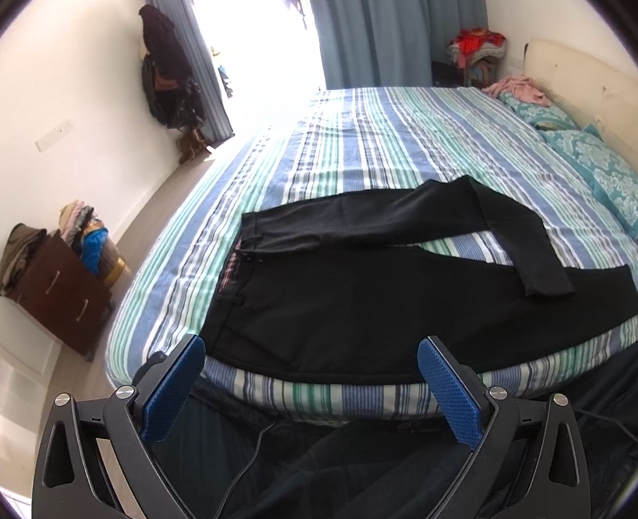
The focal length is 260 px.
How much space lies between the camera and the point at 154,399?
61 millimetres

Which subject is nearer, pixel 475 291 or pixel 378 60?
pixel 475 291

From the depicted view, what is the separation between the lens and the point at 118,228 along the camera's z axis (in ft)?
5.189

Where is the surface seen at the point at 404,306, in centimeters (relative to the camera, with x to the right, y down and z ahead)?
(12.0, 6.6, 34.7)

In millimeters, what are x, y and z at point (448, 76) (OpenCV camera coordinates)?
(1202, -1674, 1714)

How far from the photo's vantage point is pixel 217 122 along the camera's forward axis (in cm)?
230.9

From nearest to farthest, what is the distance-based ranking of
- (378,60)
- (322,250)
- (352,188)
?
(322,250) < (352,188) < (378,60)

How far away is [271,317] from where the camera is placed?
0.368 metres

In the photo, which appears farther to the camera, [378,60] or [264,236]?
[378,60]

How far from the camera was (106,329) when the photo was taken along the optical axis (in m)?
1.011

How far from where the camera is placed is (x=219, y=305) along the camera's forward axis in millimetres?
390

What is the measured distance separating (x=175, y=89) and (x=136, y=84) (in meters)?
0.410

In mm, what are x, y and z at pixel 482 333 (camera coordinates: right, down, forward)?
(226, 101, 295)

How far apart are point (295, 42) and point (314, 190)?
2.746 meters

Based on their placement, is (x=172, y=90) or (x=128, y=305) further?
(x=172, y=90)

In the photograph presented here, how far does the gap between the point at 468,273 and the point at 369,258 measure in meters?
0.169

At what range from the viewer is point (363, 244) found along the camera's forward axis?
0.434 metres

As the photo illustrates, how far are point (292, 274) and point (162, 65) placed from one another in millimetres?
2363

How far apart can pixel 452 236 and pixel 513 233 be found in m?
0.140

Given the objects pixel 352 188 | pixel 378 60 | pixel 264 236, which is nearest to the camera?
pixel 264 236

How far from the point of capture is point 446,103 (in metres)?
1.109

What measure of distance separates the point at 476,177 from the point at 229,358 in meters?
0.722

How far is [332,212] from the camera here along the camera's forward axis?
540mm
